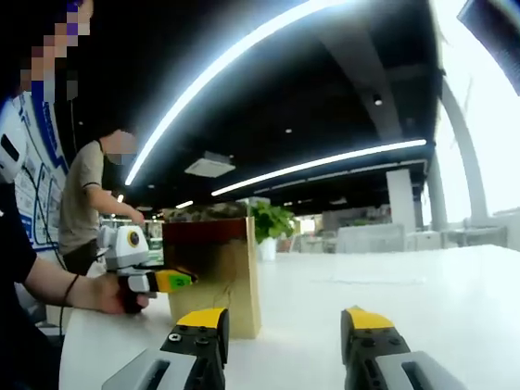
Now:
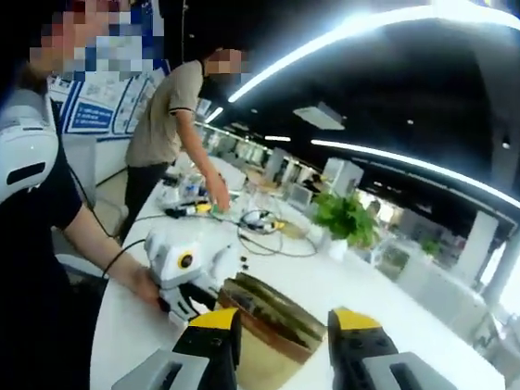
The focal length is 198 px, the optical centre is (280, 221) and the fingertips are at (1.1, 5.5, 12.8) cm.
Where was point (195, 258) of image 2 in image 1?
[141, 239]
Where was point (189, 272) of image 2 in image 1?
[139, 253]
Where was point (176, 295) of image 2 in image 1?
[133, 270]
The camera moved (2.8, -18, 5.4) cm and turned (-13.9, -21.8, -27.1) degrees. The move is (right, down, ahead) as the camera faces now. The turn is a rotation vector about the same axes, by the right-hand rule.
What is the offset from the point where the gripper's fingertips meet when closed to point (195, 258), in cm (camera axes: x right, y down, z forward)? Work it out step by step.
Same point in image 1: (141, 239)
Lens distortion: too large to triangulate
Depth ~ 26.1 cm
Right of the camera ~ -12.3 cm
Down from the camera ~ 5.4 cm
From the fingertips = (right, down, depth) - fingertips = (-12.3, 5.4, 26.1) - (1.1, 5.5, 12.8) = (-13.4, -0.1, 13.3) cm
Would the fingertips close on that exact spot? no
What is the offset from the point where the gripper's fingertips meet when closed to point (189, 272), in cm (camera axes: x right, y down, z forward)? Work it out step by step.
Same point in image 1: (139, 253)
Lens distortion: too large to triangulate
Depth ~ 26.0 cm
Right of the camera ~ -13.4 cm
Down from the camera ~ 7.5 cm
From the fingertips = (right, down, depth) - fingertips = (-13.4, 7.5, 26.0) - (1.1, 5.5, 12.8) = (-14.5, 2.0, 13.2) cm
Would the fingertips close on that exact spot? no
